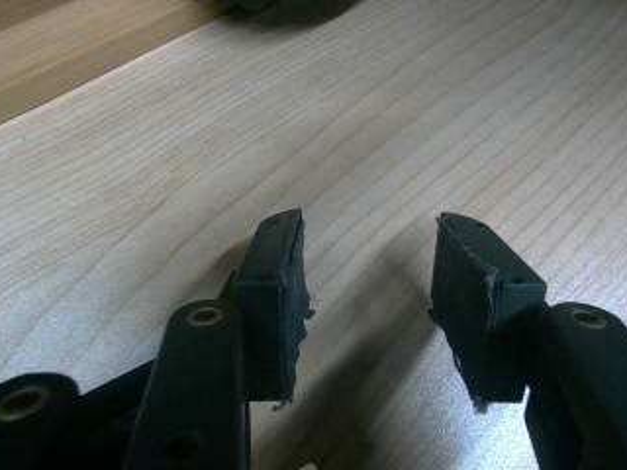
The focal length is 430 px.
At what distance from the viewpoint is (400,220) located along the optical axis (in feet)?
0.393

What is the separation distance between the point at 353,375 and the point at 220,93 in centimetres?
9.4

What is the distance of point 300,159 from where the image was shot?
126 mm

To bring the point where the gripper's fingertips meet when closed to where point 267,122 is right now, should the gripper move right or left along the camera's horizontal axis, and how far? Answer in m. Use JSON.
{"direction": "left", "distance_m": 0.028}

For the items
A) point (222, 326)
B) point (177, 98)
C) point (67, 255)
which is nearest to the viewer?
point (222, 326)

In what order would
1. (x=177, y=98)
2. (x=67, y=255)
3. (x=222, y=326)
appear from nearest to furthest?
(x=222, y=326), (x=67, y=255), (x=177, y=98)

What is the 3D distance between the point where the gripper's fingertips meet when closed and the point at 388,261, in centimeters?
0.6

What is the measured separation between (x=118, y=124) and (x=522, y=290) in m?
0.118

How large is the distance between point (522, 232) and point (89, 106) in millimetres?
134

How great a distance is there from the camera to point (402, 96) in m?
0.137

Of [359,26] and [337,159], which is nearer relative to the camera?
[337,159]

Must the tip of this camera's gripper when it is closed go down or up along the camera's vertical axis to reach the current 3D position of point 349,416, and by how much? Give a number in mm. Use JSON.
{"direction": "down", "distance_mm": 35}

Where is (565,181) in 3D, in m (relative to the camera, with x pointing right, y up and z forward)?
(0.077, 0.017, 0.127)

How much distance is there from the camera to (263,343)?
0.073 meters

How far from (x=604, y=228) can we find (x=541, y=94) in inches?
1.96

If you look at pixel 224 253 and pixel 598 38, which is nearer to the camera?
pixel 224 253

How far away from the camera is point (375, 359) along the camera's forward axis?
0.343 ft

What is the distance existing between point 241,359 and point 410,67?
0.118 m

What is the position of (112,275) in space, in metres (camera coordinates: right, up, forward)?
(-0.051, -0.010, 0.111)

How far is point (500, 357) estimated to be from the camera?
73mm

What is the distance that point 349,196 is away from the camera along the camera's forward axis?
122mm

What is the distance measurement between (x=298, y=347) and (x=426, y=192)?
0.189 feet

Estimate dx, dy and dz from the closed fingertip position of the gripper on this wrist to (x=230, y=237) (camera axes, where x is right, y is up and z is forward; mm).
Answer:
(-37, 7, 3)

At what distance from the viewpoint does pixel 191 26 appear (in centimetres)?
14.3

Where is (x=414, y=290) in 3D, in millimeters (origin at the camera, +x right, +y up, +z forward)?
(27, -15, 112)

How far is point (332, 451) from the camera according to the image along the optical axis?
96mm

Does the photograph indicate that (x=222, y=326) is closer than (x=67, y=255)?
Yes
